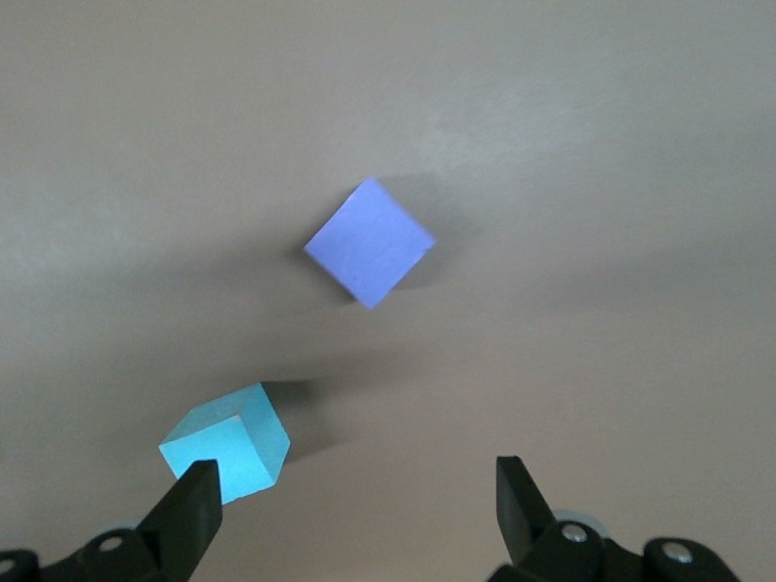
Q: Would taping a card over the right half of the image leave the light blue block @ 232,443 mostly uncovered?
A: Yes
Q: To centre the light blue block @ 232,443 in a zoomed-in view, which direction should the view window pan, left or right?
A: Left
